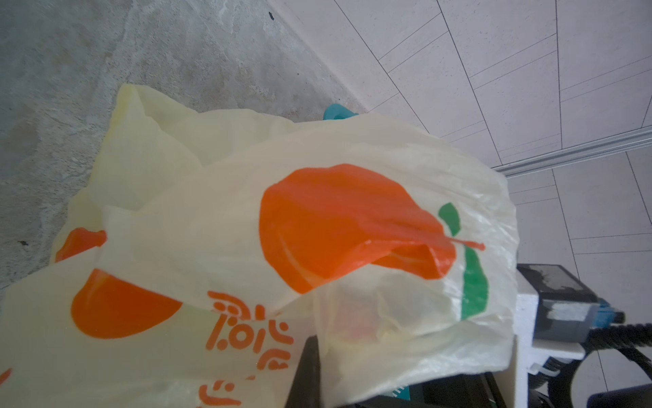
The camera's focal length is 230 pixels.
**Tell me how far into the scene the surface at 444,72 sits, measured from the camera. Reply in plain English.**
About 48.7 cm from the camera.

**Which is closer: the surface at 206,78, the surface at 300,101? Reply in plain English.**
Looks like the surface at 206,78.

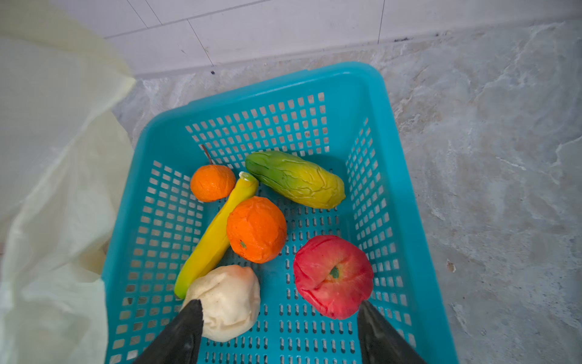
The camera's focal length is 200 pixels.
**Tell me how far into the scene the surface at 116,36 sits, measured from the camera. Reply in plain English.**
About 43.2 cm from the camera.

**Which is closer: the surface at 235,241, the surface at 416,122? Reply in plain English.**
Looks like the surface at 235,241.

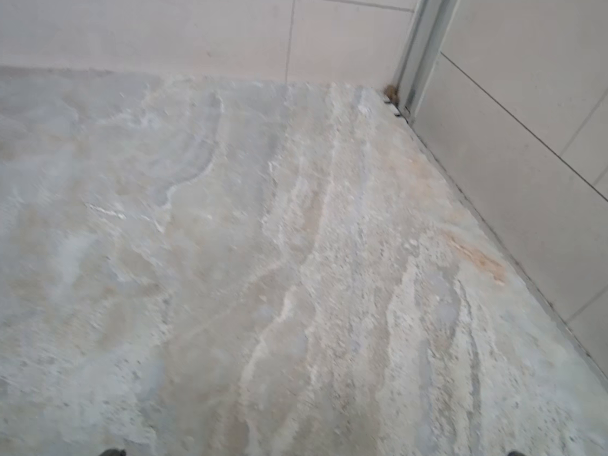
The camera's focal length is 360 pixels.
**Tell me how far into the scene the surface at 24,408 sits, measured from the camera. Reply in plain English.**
About 15.4 cm from the camera.

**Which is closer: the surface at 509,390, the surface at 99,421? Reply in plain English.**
Looks like the surface at 99,421.

